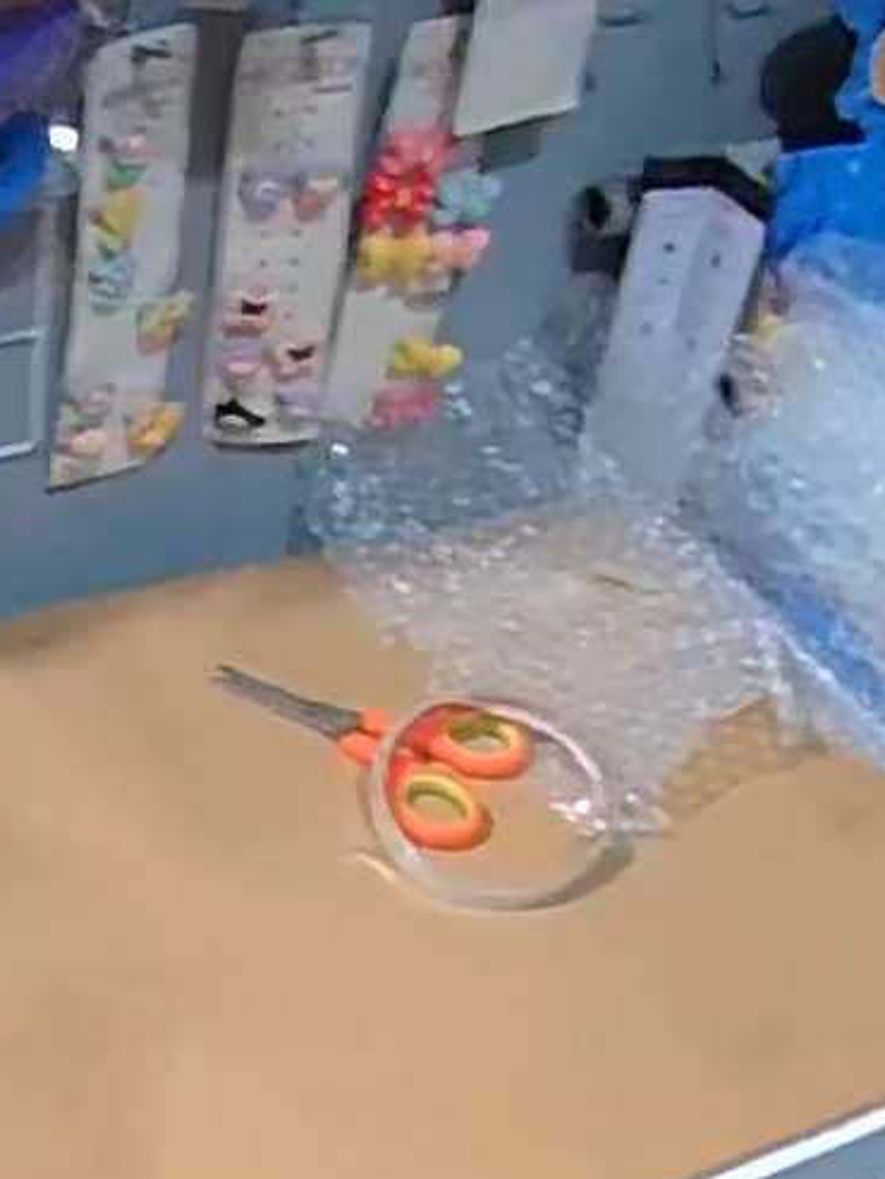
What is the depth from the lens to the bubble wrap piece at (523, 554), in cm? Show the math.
Opposite edges: (353, 431), (674, 814)
Physical size across the line of sight ≈ 19.2 cm
Size in the image = √((674 − 353)² + (814 − 431)²) = 500 px
Focal length ≈ 1670 px
Distance from the camera = focal length × physical size / size in the image = 1670 × 19.2 / 500 = 64.1 cm
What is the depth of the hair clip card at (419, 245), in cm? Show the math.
Opposite edges: (464, 17), (384, 424)
Physical size across the line of sight ≈ 15.7 cm
Size in the image = √((464 − 384)² + (424 − 17)²) = 415 px
Distance from the camera = focal length × physical size / size in the image = 1670 × 15.7 / 415 = 63.2 cm
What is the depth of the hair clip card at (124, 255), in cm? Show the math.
Opposite edges: (153, 28), (112, 476)
Physical size across the line of sight ≈ 15.8 cm
Size in the image = √((153 − 112)² + (476 − 28)²) = 450 px
Distance from the camera = focal length × physical size / size in the image = 1670 × 15.8 / 450 = 58.6 cm
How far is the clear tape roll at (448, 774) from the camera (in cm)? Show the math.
Opposite edges: (361, 804), (614, 805)
Physical size across the line of sight ≈ 8.7 cm
Size in the image = √((614 − 361)² + (805 − 804)²) = 253 px
Distance from the camera = focal length × physical size / size in the image = 1670 × 8.7 / 253 = 57.4 cm
